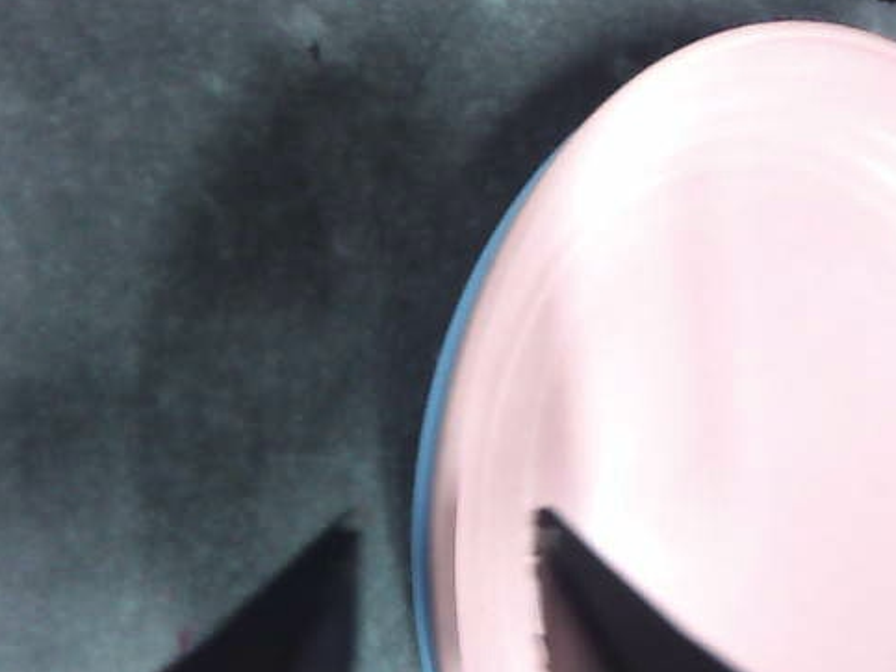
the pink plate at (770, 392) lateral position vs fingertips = Right by 7 centimeters
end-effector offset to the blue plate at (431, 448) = Left by 0 centimeters; up by 0 centimeters; forward by 2 centimeters
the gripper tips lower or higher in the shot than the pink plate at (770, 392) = Lower
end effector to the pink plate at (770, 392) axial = 7 centimeters
